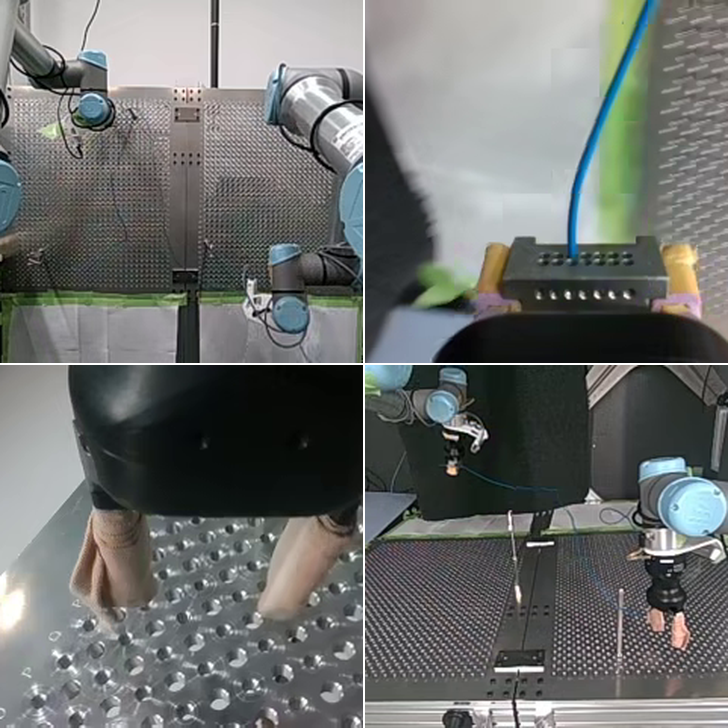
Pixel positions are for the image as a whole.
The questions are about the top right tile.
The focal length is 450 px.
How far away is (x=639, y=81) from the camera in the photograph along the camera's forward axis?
16.18 inches

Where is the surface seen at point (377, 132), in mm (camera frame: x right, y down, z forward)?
(-212, -62, 598)

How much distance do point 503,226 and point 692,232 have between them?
0.822 feet

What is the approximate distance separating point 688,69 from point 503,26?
7.03 inches

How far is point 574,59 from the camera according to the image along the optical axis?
42.8cm

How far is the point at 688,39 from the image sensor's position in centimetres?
37.4

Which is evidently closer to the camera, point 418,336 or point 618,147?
point 618,147

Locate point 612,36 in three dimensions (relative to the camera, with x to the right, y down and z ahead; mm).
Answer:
(58, -126, 399)

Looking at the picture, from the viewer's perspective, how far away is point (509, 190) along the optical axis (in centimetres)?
57.1

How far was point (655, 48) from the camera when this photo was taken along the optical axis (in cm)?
38.9

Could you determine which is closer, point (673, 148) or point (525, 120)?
point (673, 148)

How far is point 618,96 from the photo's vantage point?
16.83 inches

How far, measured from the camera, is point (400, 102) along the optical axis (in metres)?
0.566

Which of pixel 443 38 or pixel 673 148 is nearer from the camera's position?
pixel 673 148

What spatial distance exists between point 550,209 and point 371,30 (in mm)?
276

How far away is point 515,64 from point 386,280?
345 mm

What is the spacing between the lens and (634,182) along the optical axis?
1.563 ft
